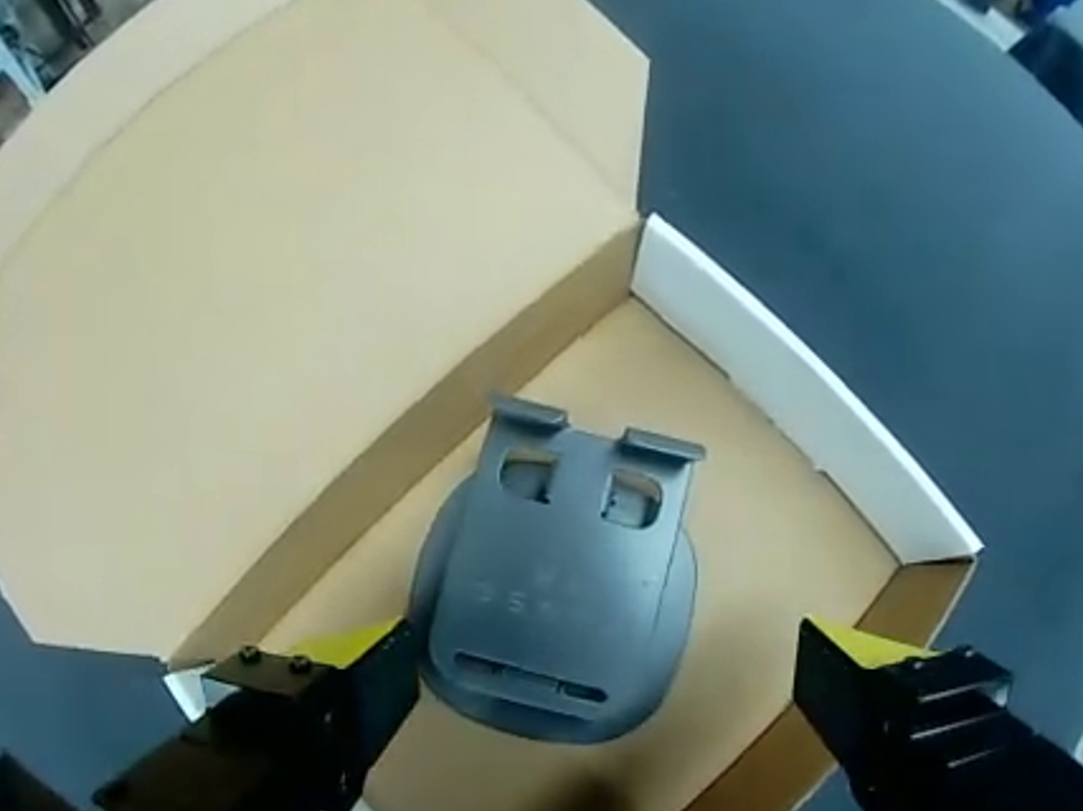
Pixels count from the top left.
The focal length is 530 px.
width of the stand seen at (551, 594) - 87 mm
